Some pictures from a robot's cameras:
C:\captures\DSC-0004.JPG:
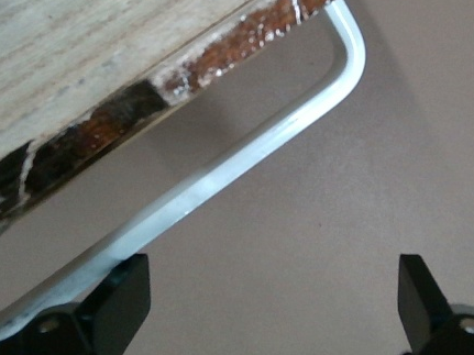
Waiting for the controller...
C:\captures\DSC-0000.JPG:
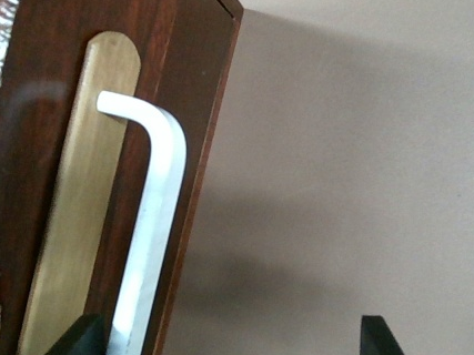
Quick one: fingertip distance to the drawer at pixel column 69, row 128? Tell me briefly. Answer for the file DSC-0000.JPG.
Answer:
My estimate: 0.097 m.
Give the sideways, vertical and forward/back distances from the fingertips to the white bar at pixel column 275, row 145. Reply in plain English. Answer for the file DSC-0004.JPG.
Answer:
To get to the white bar at pixel column 275, row 145: 0.002 m to the right, 0.054 m up and 0.018 m back.
